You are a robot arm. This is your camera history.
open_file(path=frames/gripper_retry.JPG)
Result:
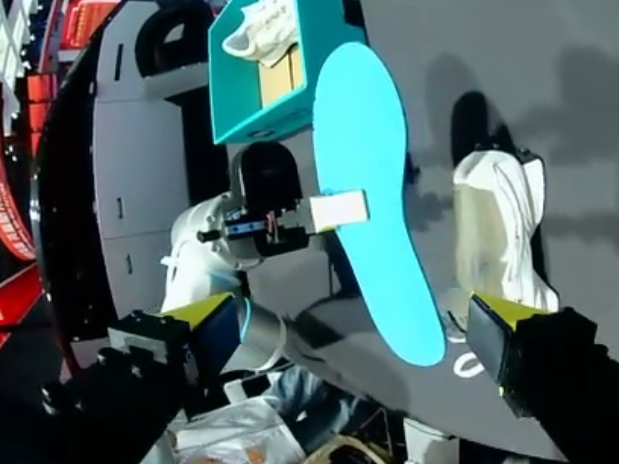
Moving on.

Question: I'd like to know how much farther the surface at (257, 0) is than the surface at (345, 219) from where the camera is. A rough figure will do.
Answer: 307 mm

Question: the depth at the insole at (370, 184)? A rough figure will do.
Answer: 223 mm

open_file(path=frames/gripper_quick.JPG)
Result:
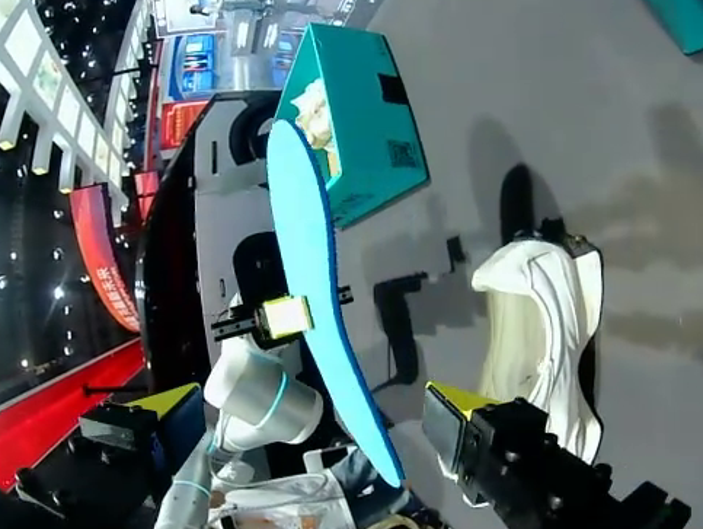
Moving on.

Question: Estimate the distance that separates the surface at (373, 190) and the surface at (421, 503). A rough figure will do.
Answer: 622 mm

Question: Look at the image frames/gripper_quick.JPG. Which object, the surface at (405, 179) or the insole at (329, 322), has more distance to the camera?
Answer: the surface at (405, 179)

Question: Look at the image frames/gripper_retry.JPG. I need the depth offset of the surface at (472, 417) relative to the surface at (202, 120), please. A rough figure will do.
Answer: -2108 mm

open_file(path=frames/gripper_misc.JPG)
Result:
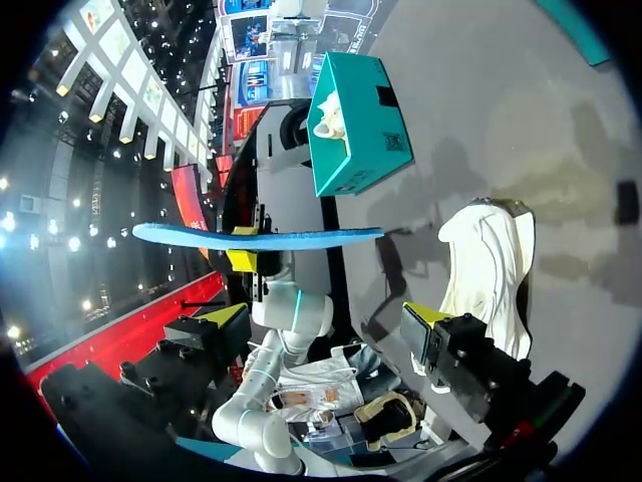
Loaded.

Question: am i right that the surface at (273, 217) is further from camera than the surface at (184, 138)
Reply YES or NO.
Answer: NO

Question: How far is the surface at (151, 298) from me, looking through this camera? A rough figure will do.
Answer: 3995 mm

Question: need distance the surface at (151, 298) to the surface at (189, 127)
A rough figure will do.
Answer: 5336 mm

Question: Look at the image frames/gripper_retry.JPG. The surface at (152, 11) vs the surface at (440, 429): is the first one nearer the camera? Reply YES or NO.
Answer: NO

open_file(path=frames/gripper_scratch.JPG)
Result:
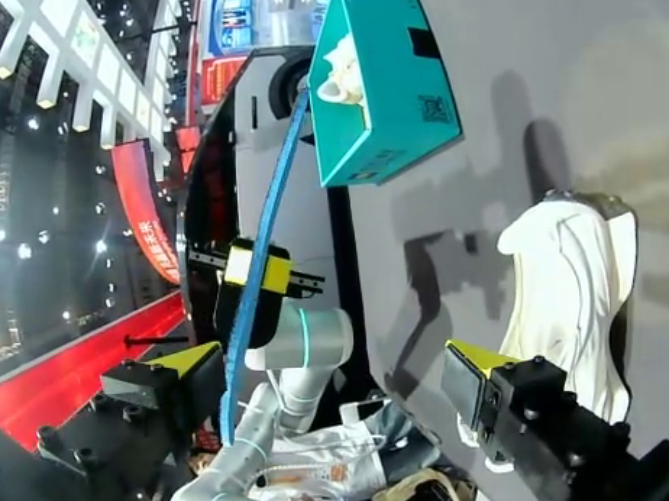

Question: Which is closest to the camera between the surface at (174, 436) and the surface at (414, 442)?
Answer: the surface at (174, 436)

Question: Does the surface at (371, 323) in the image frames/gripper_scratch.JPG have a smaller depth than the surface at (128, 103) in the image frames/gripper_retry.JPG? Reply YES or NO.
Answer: YES

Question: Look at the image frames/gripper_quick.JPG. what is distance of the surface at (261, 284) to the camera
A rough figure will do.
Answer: 288 mm

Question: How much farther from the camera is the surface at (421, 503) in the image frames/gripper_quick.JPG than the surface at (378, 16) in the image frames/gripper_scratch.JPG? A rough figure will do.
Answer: 134 mm

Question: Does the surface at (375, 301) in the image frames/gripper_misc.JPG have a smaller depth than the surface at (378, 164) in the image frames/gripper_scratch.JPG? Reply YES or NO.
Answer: NO

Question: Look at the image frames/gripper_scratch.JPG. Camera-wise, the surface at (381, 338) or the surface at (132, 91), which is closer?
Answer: the surface at (381, 338)

